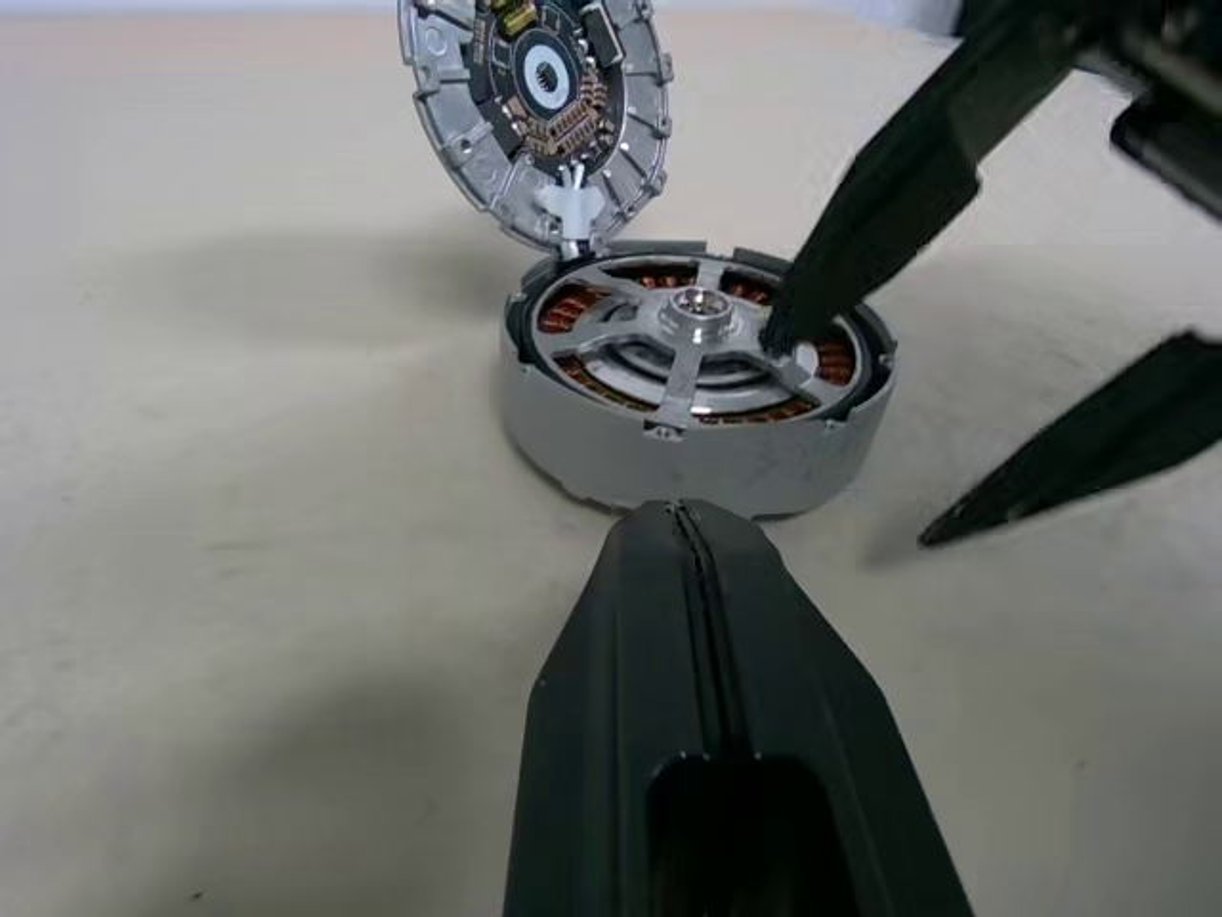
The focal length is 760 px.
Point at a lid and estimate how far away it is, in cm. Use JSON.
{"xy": [541, 96], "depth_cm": 19.6}
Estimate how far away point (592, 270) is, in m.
0.20
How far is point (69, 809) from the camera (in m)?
0.11
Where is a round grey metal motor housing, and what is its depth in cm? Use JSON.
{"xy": [642, 392], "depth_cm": 15.8}
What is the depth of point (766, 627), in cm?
6.8
